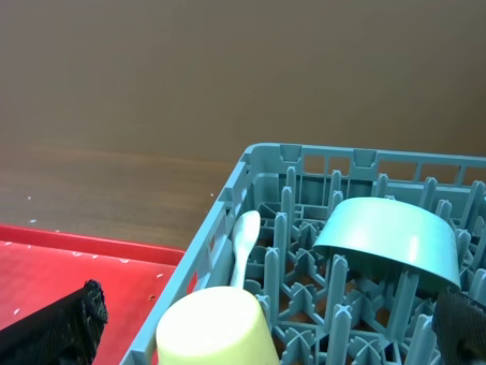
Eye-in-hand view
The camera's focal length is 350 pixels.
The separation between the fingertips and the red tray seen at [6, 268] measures 406 millimetres.
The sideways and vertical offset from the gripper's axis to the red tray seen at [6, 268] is 288 millimetres to the left and 176 millimetres down.
